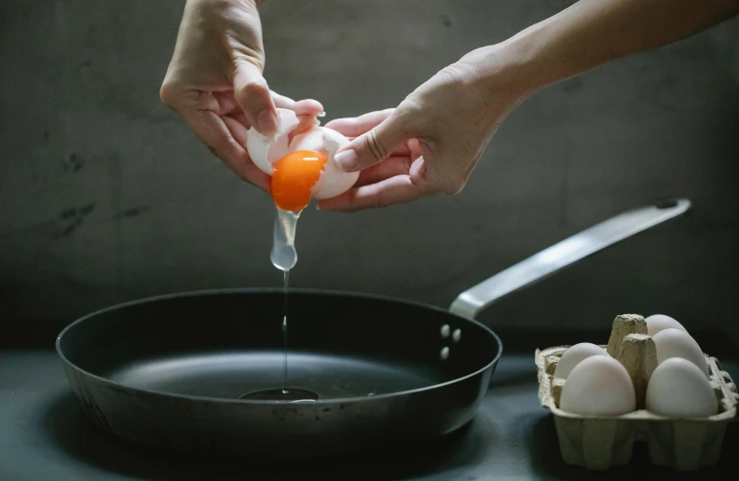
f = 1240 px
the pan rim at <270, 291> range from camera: 84 cm
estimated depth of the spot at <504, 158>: 88 cm
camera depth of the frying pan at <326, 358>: 83 cm
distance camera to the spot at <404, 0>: 87 cm
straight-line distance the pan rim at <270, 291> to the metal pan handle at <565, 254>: 20 cm
